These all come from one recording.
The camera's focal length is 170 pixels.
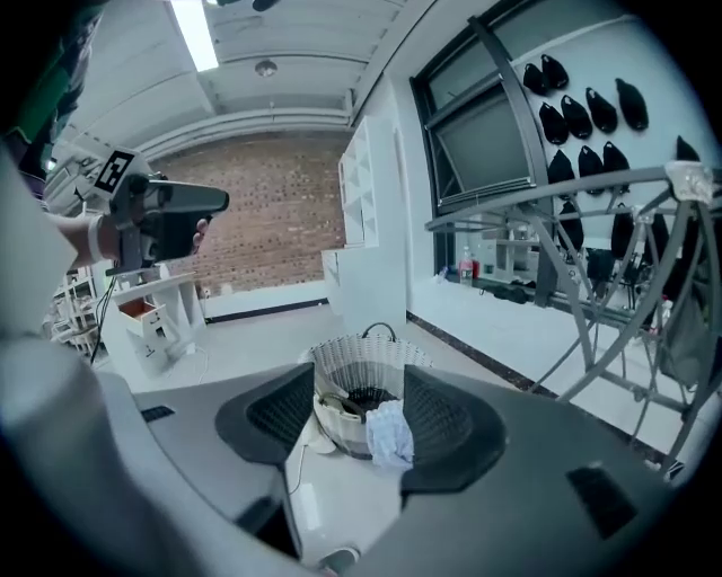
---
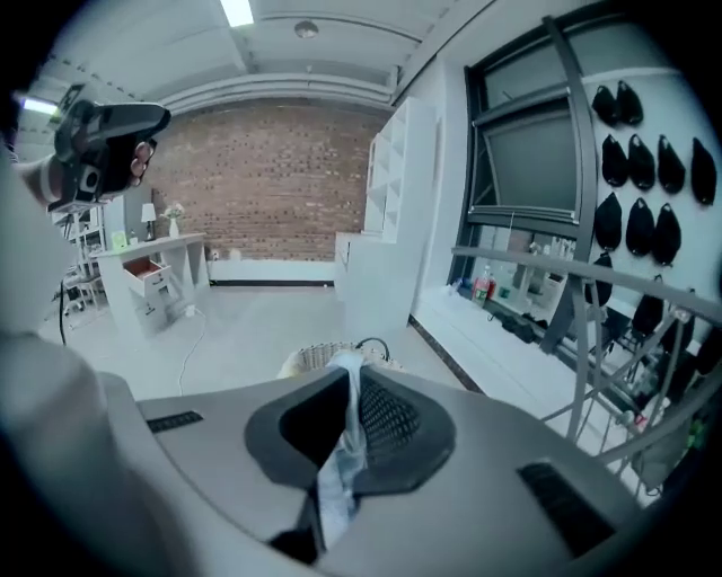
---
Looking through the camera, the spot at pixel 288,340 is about 1.23 m away.
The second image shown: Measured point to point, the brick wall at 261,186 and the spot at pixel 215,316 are 1.60 m apart.
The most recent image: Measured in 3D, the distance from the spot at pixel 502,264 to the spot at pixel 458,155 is 0.96 m.
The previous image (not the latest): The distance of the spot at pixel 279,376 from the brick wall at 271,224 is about 2.37 m.
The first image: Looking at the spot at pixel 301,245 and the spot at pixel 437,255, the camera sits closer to the spot at pixel 437,255.
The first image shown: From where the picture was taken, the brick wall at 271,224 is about 2.02 m away.
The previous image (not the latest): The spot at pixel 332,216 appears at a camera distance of 2.26 m.
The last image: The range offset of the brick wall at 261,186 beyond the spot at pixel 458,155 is 0.72 m.
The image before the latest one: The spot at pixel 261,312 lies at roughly 2.13 m from the camera.
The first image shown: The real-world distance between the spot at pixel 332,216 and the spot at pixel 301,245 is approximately 0.57 m.
